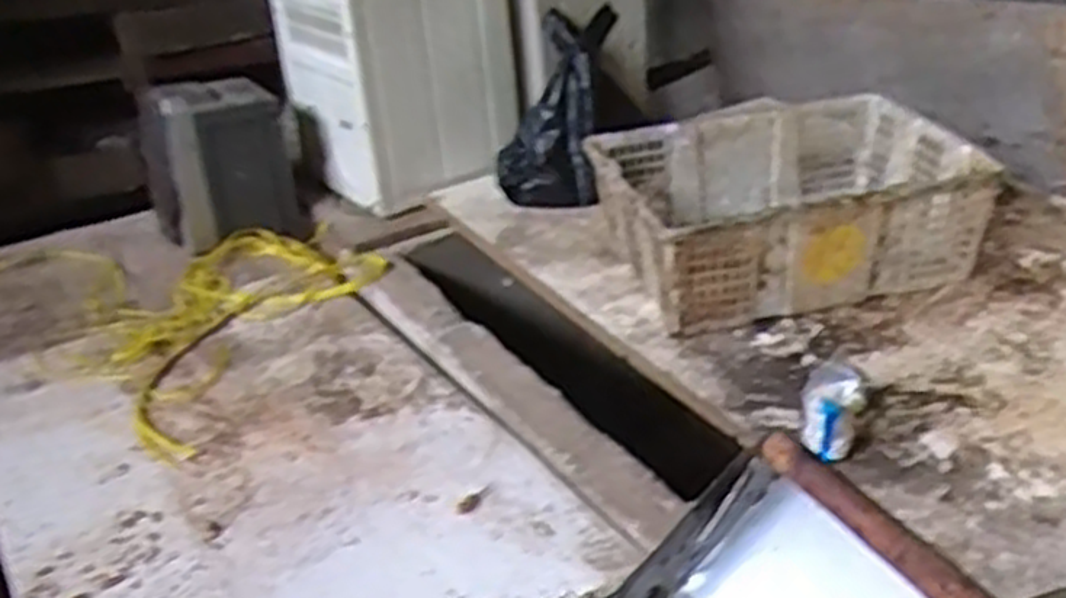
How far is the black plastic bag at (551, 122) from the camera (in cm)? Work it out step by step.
Opposite edges: (557, 8), (532, 207)
True span ≈ 33.1 cm
Apparent span = √((557 − 532)² + (207 − 8)²) = 201 px
Focal length ≈ 1030 px
Depth = focal length × true span ÷ apparent span = 1030 × 33.1 ÷ 201 = 169.6 cm
